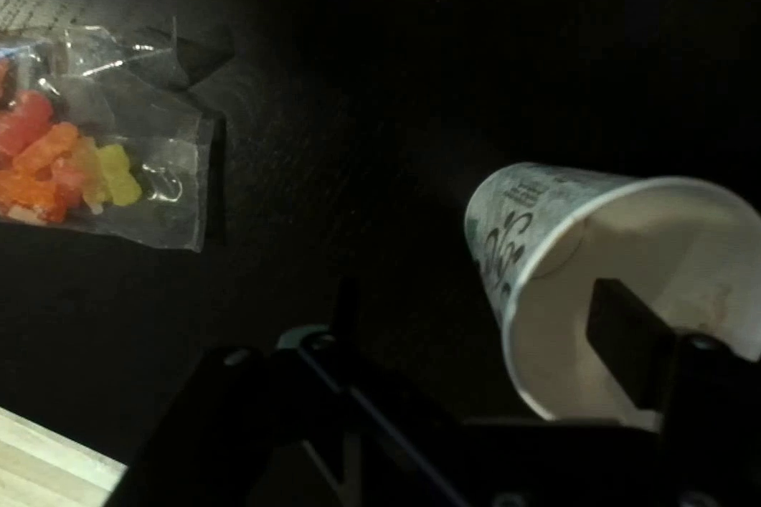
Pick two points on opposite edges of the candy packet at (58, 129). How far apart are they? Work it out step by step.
Physical size ≈ 8.4 cm
Endpoints: (50, 225), (67, 28)
Size in pixels = √((67 − 50)² + (225 − 28)²) = 198 px
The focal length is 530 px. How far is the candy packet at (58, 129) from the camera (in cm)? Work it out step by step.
Distance = focal length × physical size ÷ size in pixels = 530 × 8.4 ÷ 198 = 22.5 cm
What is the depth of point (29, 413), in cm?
28.0
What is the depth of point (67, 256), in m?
0.253
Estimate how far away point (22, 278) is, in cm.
25.5
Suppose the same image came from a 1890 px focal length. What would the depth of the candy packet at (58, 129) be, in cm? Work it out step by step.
Distance = focal length × physical size ÷ size in pixels = 1890 × 8.4 ÷ 198 = 80.2 cm
